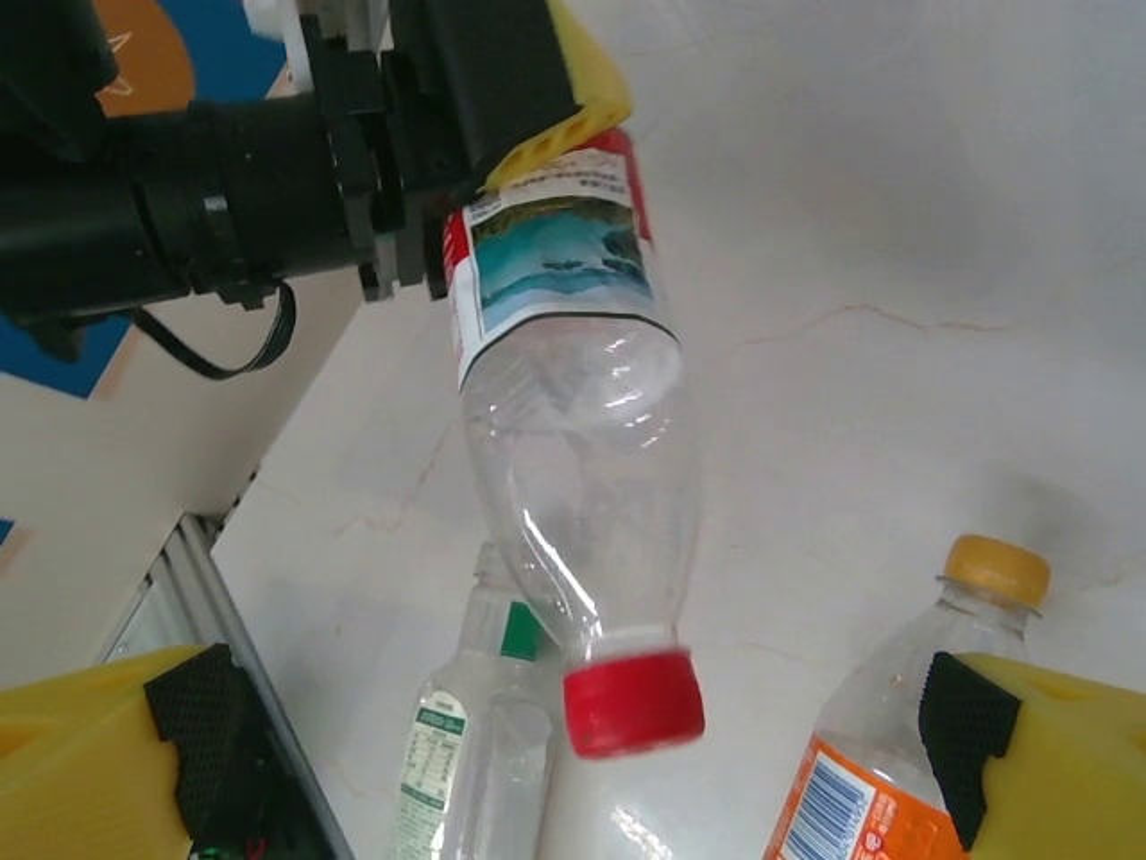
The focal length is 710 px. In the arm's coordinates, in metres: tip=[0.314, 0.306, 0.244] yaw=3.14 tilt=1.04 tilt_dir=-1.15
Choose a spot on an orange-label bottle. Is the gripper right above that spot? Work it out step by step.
Orange-label bottle: pixel (846, 814)
Where the gripper would land: (889, 727)
Error right in the picture ≈ -0.015 m
Error up in the picture ≈ -0.024 m
Picture right, in the arm's axes = (cos(yaw), sin(yaw)) = (cos(3.14), sin(3.14)) = (-1.000, 0.002)
Picture up, in the arm's axes = (-sin(yaw), cos(yaw)) = (-0.002, -1.000)
Move = error right × picture right + error up × picture up = -0.015 × (-1.000, 0.002) + (-0.024) × (-0.002, -1.000) = (0.015, 0.024) m
Target = tip + move = (0.314, 0.306) + (0.015, 0.024) = (0.329, 0.330) m
Length of the move = √(0.015² + 0.024²) = 0.028 m
Lined up (within 0.02 m)? 0.028 ≥ 0.02, so no
